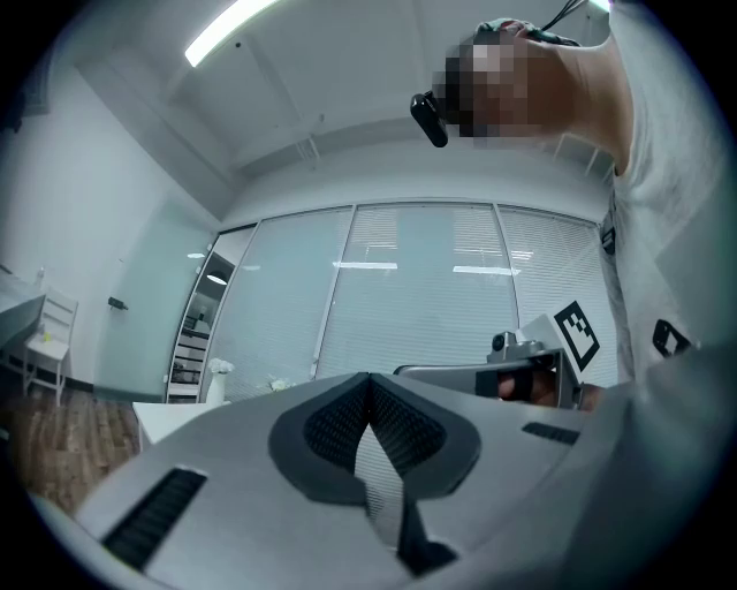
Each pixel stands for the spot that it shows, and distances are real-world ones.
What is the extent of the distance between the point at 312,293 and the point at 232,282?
931 millimetres

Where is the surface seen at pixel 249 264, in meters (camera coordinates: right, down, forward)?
(-1.075, -0.258, 1.359)

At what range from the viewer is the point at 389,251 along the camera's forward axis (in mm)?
1058

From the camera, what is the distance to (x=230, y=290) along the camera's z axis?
1.30m

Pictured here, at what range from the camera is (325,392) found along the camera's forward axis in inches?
3.08

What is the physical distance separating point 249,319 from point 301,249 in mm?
659

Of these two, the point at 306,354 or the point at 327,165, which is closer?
the point at 306,354

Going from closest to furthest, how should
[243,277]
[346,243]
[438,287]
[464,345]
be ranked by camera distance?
[464,345] < [438,287] < [346,243] < [243,277]

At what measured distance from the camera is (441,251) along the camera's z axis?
97.4 centimetres

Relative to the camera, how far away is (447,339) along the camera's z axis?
79.1 cm

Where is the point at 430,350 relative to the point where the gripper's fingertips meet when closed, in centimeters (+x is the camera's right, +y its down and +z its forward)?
(28.7, 22.8, 68.2)

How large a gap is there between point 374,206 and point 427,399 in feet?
4.51

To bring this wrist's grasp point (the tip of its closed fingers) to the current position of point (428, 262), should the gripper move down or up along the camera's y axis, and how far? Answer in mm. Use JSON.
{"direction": "up", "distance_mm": 234}

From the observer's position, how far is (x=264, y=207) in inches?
65.19

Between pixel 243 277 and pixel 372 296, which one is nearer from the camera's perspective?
pixel 372 296

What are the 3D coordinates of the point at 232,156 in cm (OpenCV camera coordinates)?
(-192.0, -192.1, 164.4)

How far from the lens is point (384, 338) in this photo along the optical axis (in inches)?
34.23

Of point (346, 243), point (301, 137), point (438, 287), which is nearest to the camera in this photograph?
point (438, 287)

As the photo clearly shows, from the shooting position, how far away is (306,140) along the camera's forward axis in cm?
150.8

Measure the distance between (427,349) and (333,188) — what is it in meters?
1.55

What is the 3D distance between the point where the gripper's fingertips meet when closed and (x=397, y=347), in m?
0.77

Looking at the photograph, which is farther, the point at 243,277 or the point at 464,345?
the point at 243,277

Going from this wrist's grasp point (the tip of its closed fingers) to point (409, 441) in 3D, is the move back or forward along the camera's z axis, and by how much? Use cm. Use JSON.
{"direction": "back", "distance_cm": 4.5}

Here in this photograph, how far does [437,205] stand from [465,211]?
0.21m

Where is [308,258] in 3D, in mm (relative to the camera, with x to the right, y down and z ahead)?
(-443, -250, 1198)

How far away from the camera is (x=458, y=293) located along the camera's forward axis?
860 mm

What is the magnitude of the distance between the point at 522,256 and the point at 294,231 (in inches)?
66.27
